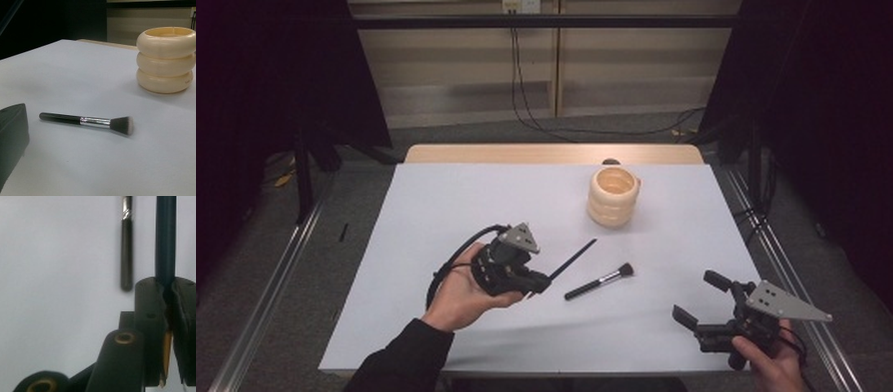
Question: For this image, determine the depth of the spot at <7, 297>. In millimeters, please.
Answer: 231 millimeters

Question: Tell me how far into the scene the spot at <70, 238> sits, measured from the camera. In millimeters, please.
Answer: 250 millimeters

Question: what is distance of the spot at <87, 207> to the camera
In millimeters, please.
Answer: 262 millimeters

Question: distance camera the spot at <48, 269>
In millimeters, please.
Answer: 239 millimeters

Question: what is distance between the spot at <95, 255> and the spot at <10, 247>
In millimeters, please.
Answer: 78 millimeters

Question: What distance is the spot at <10, 247> from the camera at (millimeters)?
Answer: 249 millimeters

Question: At what distance from the camera does the spot at <48, 303> appear (millimeters)?
Answer: 228 millimeters

Question: Taking depth into account, what's the distance between the spot at <48, 269> and the spot at <87, 207> (millimeters)?
Answer: 78 millimeters

